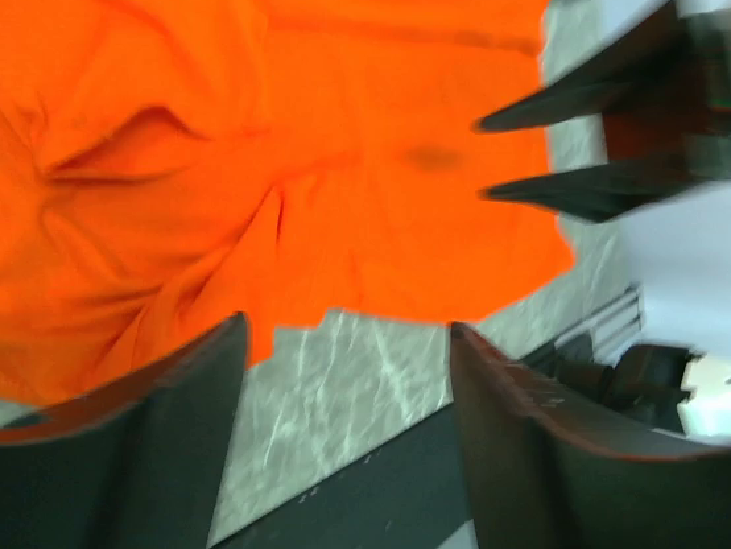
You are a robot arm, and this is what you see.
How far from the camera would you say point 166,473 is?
Close to 9.0 cm.

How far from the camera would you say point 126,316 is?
Close to 28.4 cm.

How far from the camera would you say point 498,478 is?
Close to 9.0 cm.

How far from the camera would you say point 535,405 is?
Close to 8.6 cm.

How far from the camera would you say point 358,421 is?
Close to 40.5 cm.

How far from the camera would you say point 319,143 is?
Close to 37.3 cm.

